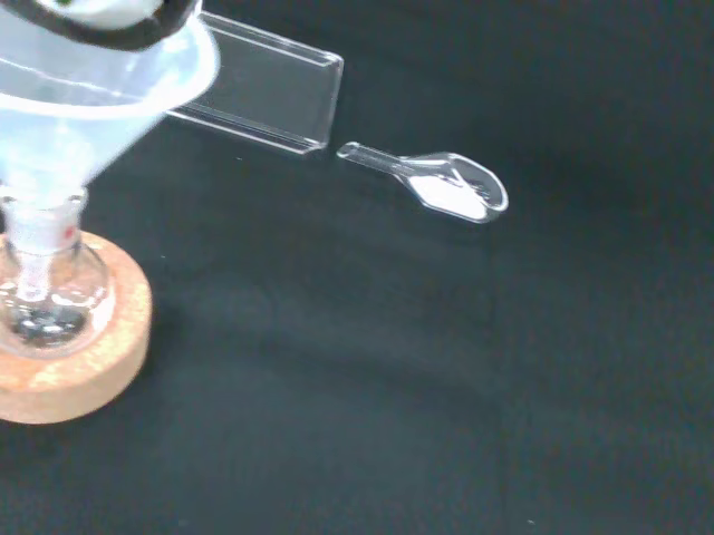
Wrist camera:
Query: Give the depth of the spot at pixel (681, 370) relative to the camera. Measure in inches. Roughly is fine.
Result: 16 in
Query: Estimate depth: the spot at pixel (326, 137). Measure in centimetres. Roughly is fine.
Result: 43 cm
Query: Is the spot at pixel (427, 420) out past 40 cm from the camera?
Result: no
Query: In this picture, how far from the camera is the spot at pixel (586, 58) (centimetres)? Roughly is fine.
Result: 59 cm
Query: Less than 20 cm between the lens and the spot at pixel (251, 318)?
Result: no
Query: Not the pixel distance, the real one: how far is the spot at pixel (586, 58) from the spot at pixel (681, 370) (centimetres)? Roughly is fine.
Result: 30 cm
